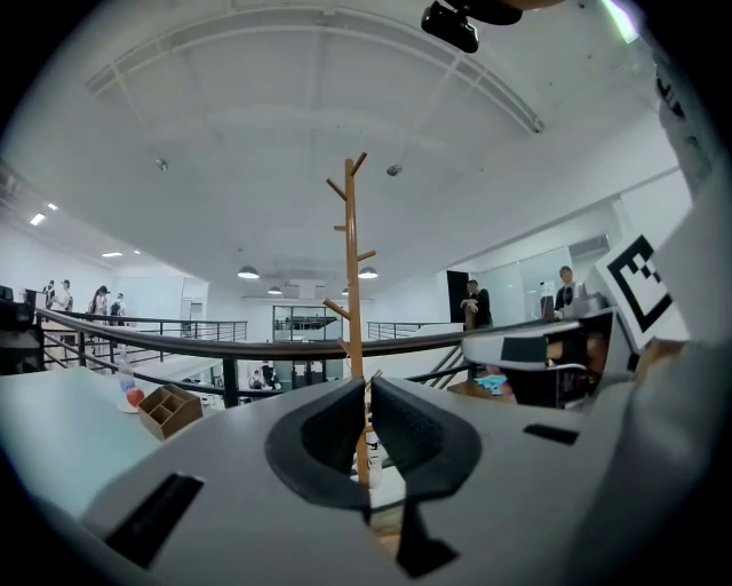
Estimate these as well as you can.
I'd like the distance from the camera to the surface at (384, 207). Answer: 354cm
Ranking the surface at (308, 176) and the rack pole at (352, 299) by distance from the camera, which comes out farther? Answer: the surface at (308, 176)
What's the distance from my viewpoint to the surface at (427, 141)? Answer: 209cm
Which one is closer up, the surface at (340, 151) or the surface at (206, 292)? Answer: the surface at (340, 151)
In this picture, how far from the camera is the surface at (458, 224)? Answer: 319cm
